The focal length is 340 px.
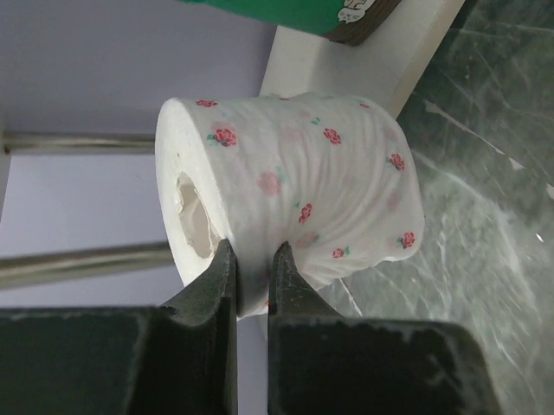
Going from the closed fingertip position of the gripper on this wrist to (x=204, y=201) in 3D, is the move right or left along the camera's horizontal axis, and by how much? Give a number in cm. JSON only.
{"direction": "left", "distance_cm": 3.0}

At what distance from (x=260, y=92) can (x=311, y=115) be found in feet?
0.95

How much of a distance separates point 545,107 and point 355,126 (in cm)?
14.0

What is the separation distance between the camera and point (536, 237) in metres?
0.22

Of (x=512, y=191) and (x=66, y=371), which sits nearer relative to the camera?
(x=66, y=371)

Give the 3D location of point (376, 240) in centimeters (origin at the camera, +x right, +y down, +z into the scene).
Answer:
(4.8, 1.5, 16.2)

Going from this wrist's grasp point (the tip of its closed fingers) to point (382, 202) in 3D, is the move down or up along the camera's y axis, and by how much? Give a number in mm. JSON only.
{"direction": "up", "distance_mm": 22}

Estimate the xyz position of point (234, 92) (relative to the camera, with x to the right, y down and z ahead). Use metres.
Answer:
(-0.053, -0.147, 0.425)

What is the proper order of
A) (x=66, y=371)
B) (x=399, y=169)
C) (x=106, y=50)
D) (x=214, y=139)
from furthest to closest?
(x=106, y=50) → (x=399, y=169) → (x=214, y=139) → (x=66, y=371)

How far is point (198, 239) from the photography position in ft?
0.57

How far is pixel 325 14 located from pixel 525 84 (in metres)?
0.14

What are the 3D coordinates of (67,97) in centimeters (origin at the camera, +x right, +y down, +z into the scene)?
(-22.2, -12.0, 35.5)

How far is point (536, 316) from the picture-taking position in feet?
0.73

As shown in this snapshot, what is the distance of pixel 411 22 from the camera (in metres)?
0.22

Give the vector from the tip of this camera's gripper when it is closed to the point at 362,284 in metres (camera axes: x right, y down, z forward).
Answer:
(0.095, 0.065, 0.228)

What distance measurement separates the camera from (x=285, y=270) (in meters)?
0.11

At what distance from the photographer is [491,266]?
9.71 inches

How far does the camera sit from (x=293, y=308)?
0.08m

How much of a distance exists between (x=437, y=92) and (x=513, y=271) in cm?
14.9

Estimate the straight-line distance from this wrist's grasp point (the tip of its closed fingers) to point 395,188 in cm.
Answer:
6.5

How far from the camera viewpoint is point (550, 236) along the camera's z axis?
0.21 m

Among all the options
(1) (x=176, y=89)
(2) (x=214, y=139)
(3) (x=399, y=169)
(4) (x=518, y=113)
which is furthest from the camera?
(1) (x=176, y=89)

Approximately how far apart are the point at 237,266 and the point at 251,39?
1.135 ft

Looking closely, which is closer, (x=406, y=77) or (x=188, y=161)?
(x=188, y=161)

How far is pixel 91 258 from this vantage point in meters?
0.27

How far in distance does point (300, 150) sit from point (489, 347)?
0.23 metres

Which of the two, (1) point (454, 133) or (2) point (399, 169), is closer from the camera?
(2) point (399, 169)
